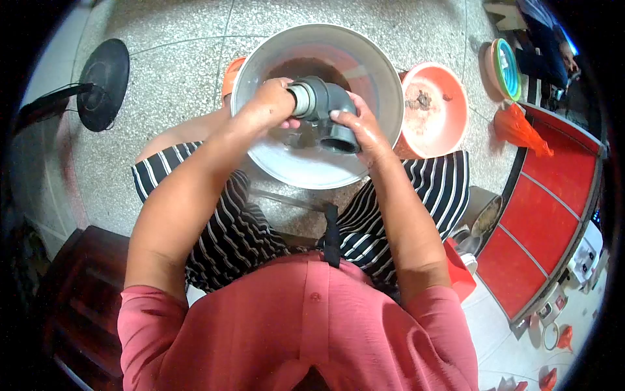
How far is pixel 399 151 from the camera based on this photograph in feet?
2.38

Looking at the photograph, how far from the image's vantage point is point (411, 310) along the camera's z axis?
0.21 meters

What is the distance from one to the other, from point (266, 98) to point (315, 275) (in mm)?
217

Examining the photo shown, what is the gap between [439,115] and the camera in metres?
0.66

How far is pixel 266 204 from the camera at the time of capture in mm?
743

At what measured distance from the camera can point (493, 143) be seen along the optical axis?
75.7 cm

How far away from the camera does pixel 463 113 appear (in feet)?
1.85

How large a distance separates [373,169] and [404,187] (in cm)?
6.0

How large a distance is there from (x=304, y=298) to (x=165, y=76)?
763mm

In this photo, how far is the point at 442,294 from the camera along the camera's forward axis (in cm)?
19.9

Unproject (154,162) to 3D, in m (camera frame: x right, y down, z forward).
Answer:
(-0.196, -0.052, 0.187)

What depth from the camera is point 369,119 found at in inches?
11.35

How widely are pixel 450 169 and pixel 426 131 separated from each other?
0.49 m

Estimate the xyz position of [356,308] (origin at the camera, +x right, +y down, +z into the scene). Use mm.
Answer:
(47, 110, 189)

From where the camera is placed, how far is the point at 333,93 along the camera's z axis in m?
0.28

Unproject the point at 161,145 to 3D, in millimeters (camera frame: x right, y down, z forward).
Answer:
(-219, -85, 221)
